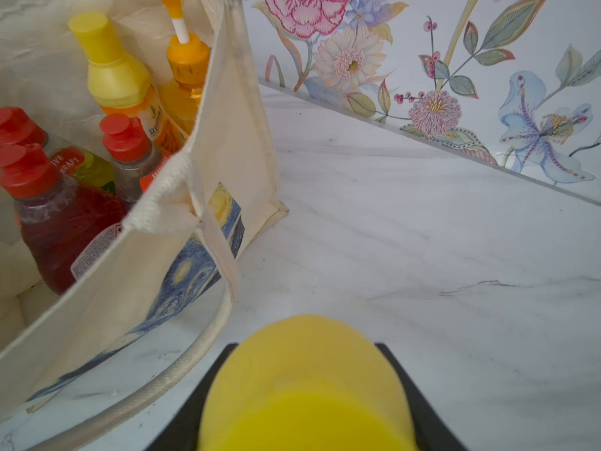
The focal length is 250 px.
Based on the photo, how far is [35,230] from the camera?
18.7cm

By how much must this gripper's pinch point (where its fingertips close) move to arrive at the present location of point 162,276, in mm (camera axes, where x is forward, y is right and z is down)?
(68, -91, -17)

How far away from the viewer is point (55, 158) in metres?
0.218

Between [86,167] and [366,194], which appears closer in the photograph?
[86,167]

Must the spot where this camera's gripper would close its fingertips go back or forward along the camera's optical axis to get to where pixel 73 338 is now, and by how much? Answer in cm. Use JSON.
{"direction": "forward", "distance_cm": 1.8}

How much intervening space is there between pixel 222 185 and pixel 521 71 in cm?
48.8

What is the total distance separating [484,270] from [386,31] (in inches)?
15.30

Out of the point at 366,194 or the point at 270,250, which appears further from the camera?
the point at 366,194

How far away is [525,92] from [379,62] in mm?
240

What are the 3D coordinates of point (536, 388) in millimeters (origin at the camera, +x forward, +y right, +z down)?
(302, 280, 180)

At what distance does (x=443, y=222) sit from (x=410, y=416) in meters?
0.395

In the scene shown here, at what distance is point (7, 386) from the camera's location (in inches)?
3.88

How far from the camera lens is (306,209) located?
15.88 inches

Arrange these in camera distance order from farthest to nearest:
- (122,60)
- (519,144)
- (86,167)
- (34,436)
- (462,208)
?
(519,144), (462,208), (34,436), (86,167), (122,60)

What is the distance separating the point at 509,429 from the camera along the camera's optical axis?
0.283 metres

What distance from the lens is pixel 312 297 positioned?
0.340 metres

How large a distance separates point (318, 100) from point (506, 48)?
33.1 centimetres

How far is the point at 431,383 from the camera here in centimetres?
30.0

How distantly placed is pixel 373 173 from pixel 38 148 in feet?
1.351

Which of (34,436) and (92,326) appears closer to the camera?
(92,326)

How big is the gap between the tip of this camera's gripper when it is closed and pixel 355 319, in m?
0.251

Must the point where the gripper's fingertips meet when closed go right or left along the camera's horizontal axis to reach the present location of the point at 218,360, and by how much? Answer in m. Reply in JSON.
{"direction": "left", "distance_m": 0.029}

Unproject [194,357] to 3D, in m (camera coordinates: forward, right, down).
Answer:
(0.235, -0.097, 0.111)

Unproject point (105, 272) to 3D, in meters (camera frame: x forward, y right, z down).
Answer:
(0.108, -0.082, 0.018)

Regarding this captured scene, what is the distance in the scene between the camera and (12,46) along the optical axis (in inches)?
7.73

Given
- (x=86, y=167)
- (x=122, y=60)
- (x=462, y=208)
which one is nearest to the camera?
(x=122, y=60)

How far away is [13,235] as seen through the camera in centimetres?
28.1
